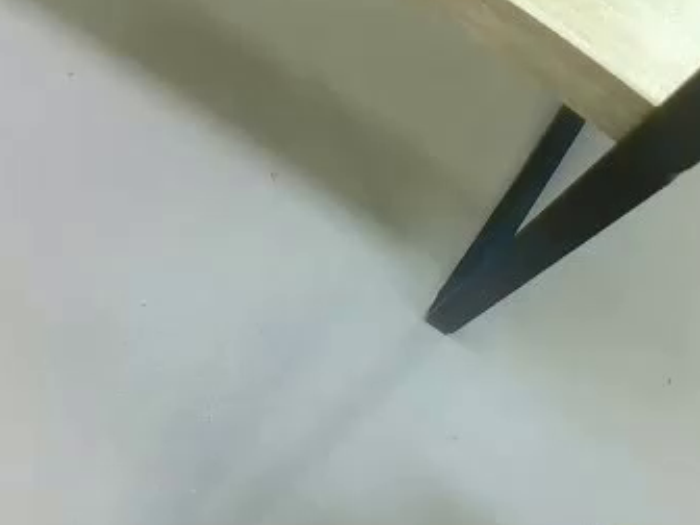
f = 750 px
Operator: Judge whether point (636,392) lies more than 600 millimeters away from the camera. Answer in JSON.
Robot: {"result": false}
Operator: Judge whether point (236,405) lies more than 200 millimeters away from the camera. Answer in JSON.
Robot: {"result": true}
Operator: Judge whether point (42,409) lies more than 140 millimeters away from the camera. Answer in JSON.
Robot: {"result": true}
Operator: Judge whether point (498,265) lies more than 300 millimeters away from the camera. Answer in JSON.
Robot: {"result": false}
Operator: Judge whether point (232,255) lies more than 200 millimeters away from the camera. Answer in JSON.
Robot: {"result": true}
